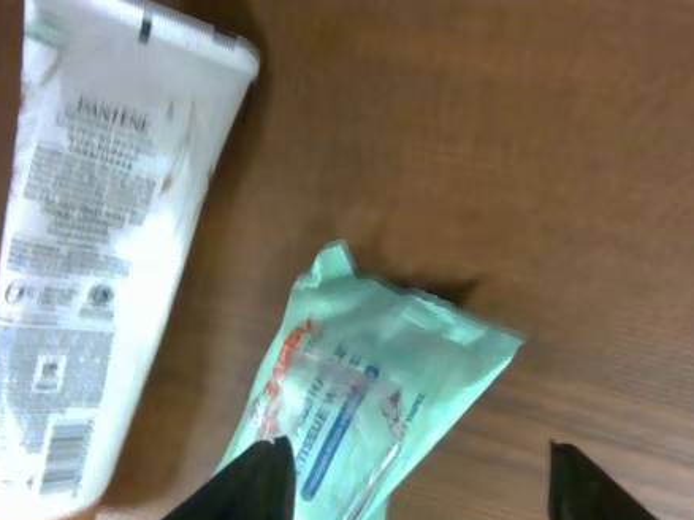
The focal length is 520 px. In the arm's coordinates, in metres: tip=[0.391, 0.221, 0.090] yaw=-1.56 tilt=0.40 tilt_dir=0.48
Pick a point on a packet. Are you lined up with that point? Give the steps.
Packet: at (382, 363)
Where the gripper would land: (445, 389)
Error right in the picture: about -0.020 m
Error up in the picture: about 0.005 m
Picture right, in the arm's axes = (cos(yaw), sin(yaw)) = (cos(-1.56), sin(-1.56)) = (0.011, -1.000)
Picture up, in the arm's axes = (-sin(yaw), cos(yaw)) = (1.000, 0.011)
Move = error right * picture right + error up * picture up = -0.020 * (0.011, -1.000) + 0.005 * (1.000, 0.011) = (0.005, 0.020) m
Target = tip + move = (0.391, 0.221) + (0.005, 0.020) = (0.396, 0.241) m
Length of the move = sqrt(0.005^2 + 0.020^2) = 0.021 m
Lined up (within 0.02 m)? 0.021 >= 0.02, so no
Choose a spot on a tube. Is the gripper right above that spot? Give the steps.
Tube: at (135, 78)
Where the gripper would land: (445, 389)
Error right in the picture: about -0.108 m
Error up in the picture: about 0.098 m
Picture right, in the arm's axes = (cos(yaw), sin(yaw)) = (cos(-1.56), sin(-1.56)) = (0.011, -1.000)
Picture up, in the arm's axes = (-sin(yaw), cos(yaw)) = (1.000, 0.011)
Move = error right * picture right + error up * picture up = -0.108 * (0.011, -1.000) + 0.098 * (1.000, 0.011) = (0.097, 0.109) m
Target = tip + move = (0.391, 0.221) + (0.097, 0.109) = (0.488, 0.330) m
Length of the move = sqrt(0.097^2 + 0.109^2) = 0.146 m
Lined up (within 0.02 m)? 0.146 >= 0.02, so no
